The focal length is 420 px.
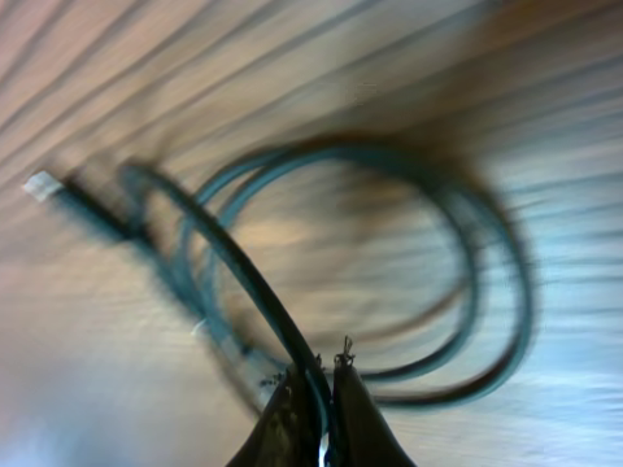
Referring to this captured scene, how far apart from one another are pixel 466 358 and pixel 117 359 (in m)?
0.184

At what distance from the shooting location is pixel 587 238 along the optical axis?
0.087 meters

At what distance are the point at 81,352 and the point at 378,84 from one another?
0.233 metres

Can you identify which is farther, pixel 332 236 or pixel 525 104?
pixel 332 236

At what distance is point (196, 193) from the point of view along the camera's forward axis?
0.127m

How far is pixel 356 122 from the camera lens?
3.64 inches

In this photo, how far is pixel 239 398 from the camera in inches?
7.78

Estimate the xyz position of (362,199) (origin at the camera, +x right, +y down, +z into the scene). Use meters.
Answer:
(0.013, -0.009, 0.104)

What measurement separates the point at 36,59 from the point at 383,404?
0.156 metres

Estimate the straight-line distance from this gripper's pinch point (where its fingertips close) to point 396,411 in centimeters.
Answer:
7.3

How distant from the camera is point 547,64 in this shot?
7.1 cm

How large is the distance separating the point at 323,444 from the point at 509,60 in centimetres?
7.4

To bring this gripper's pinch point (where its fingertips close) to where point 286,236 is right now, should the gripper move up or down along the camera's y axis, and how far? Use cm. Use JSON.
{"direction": "up", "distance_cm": 3.3}

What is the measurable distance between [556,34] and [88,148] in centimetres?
12.9

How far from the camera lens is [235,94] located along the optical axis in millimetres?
101

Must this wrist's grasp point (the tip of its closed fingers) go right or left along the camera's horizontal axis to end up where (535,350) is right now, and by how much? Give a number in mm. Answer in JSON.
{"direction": "right", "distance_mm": 56}

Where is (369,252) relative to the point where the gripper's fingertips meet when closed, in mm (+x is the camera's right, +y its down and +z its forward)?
(11, -29, 18)

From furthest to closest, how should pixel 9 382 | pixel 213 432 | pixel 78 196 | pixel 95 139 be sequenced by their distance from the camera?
1. pixel 9 382
2. pixel 213 432
3. pixel 78 196
4. pixel 95 139

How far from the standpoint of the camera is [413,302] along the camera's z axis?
118mm

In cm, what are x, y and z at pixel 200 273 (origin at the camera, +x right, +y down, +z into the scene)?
(-3.8, 1.4, 14.8)

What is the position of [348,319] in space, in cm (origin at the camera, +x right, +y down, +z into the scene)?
(1.2, 2.7, 13.3)

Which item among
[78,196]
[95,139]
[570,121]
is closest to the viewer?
[570,121]

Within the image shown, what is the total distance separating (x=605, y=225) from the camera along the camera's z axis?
83mm

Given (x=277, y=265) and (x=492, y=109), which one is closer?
(x=492, y=109)

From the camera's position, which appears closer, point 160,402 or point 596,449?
point 596,449

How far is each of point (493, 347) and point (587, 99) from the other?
7.1cm

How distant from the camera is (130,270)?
168 millimetres
